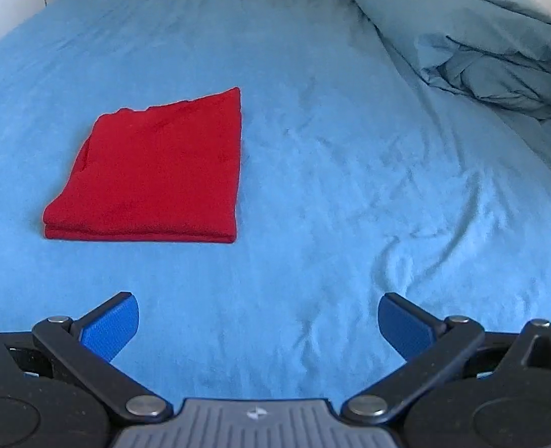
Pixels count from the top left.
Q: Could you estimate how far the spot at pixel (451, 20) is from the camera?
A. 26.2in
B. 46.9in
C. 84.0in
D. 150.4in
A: A.
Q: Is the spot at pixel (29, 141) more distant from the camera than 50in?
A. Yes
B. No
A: B.
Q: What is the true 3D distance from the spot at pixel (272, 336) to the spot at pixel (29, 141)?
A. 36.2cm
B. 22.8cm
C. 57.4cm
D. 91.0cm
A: C.
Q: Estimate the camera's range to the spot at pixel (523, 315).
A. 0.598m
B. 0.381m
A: B.
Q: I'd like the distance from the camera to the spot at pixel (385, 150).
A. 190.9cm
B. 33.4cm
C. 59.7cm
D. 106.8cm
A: C.
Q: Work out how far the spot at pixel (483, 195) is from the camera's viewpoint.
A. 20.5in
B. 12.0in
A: A.
